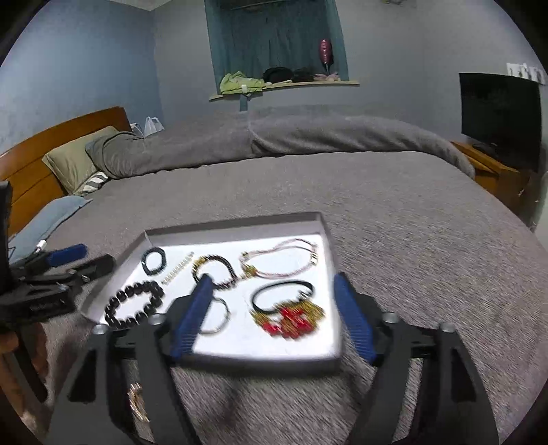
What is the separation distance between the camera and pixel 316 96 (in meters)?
1.882

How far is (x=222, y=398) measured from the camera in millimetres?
119

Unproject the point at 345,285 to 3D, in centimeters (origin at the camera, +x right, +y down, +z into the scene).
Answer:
(3.8, 3.2, 10.0)

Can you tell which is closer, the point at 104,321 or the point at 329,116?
the point at 104,321

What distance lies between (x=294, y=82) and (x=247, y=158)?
1791mm

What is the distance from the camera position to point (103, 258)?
0.479 ft

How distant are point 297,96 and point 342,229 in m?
2.119

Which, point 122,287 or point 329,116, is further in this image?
point 329,116

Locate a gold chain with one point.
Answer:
[137, 402]

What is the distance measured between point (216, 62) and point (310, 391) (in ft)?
8.586

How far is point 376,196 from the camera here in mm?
353

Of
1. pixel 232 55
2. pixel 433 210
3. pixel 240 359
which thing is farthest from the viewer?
pixel 232 55

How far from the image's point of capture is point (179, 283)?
24.6 cm

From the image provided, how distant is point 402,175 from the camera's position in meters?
0.416

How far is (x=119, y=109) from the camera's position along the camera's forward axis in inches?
53.63

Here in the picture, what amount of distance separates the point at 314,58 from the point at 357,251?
2.847m

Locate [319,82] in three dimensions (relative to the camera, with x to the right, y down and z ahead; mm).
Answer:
(496, -1481, 1805)

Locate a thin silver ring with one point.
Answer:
(216,315)

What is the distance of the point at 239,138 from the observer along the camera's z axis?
72.2cm
